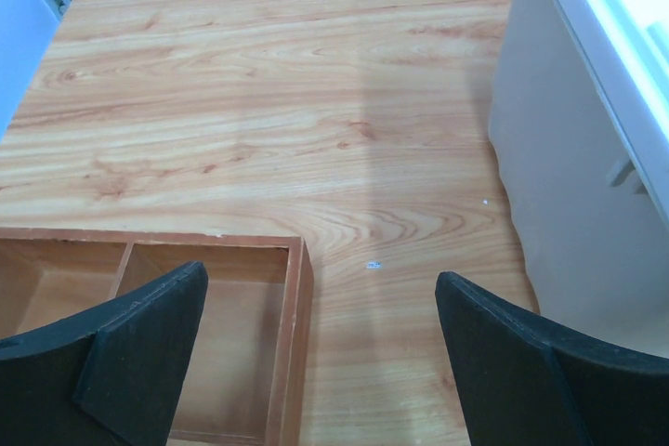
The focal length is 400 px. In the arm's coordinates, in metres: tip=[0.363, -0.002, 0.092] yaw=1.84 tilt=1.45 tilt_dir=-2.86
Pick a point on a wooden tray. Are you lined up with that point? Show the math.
Wooden tray: at (41, 273)
Where the gripper would land, going straight down: (337, 342)
Offset right in the image: about -0.182 m
Offset up in the image: about 0.042 m
Image right, in the arm's axes = (cos(yaw), sin(yaw)) = (cos(1.84), sin(1.84)) = (-0.266, 0.964)
Image up, in the arm's axes = (-sin(yaw), cos(yaw)) = (-0.964, -0.266)
Move = offset right * image right + offset up * image up = -0.182 * (-0.266, 0.964) + 0.042 * (-0.964, -0.266) = (0.008, -0.187) m
Target = tip + move = (0.363, -0.002) + (0.008, -0.187) = (0.371, -0.189) m
Distance to move = sqrt(0.008^2 + (-0.187)^2) = 0.187 m
Lined up (within 0.02 m)? 0.187 >= 0.02, so no
